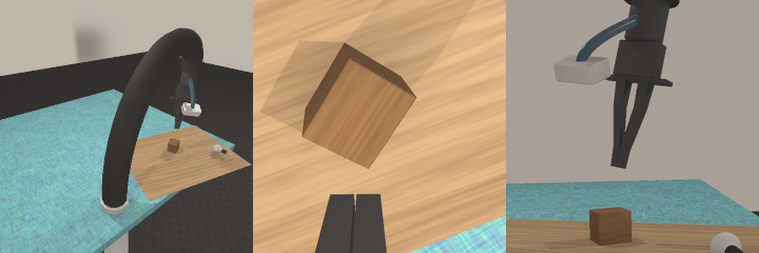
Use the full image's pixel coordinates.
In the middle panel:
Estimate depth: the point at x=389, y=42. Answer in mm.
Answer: 215 millimeters
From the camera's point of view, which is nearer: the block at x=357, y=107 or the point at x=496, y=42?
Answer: the block at x=357, y=107
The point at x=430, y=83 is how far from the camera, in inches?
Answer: 9 inches
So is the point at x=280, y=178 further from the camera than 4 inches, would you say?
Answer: yes
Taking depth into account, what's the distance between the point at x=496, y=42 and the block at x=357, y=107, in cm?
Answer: 10 centimeters
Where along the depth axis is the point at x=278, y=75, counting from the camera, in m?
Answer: 0.21 meters
